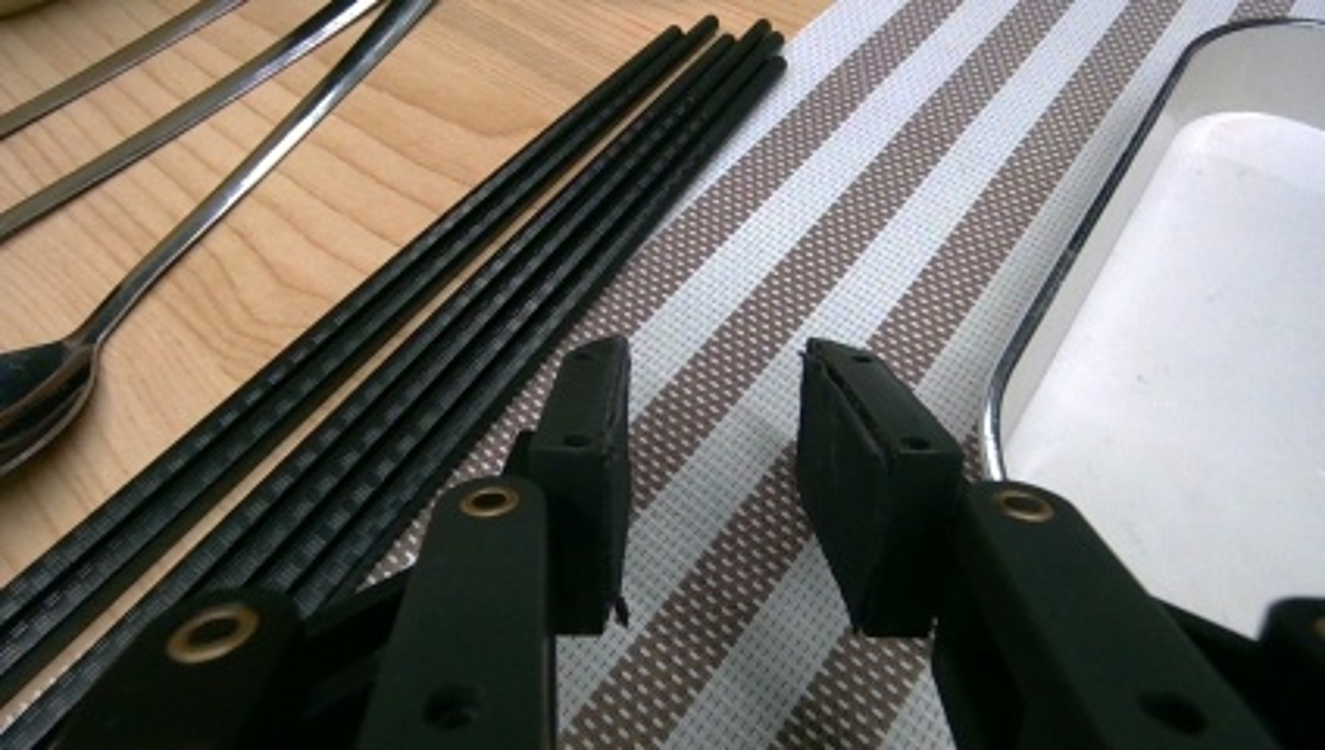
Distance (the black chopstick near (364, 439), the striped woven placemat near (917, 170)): 12 centimetres
